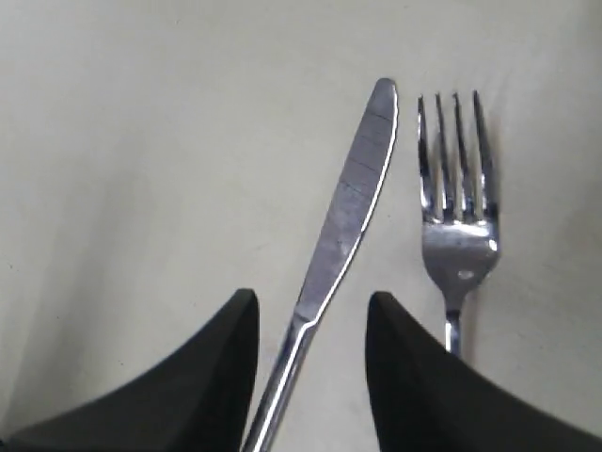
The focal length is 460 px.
Say how far the spot at pixel (x=523, y=187) is from the spot at pixel (x=592, y=86). Answer in a sentence. -> The real-world distance between the spot at pixel (x=523, y=187) and the spot at pixel (x=592, y=86) is approximately 0.035 meters.
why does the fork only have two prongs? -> it doesn't, the fork has four prongs.
distance camera the spot at pixel (x=376, y=264)
Answer in a sentence. -> Relative to the camera, the spot at pixel (x=376, y=264) sits at a depth of 0.176 meters.
Need depth of the spot at pixel (x=109, y=26) from the camera. Answer in a sentence. -> The spot at pixel (x=109, y=26) sits 0.234 meters from the camera.
Looking at this photo, would you say the steel knife at (x=343, y=226) is nearer to the camera than the spot at pixel (x=174, y=310)? True or false? -> True.
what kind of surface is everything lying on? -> it's a plain, pale greyish surface.
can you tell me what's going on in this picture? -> a shiny metal knife and a fork are laid out next to each other, with the knife tilted at an angle and the fork to its right. two dark gripper fingers poke in from the bottom edge, and there's nothing else around them.
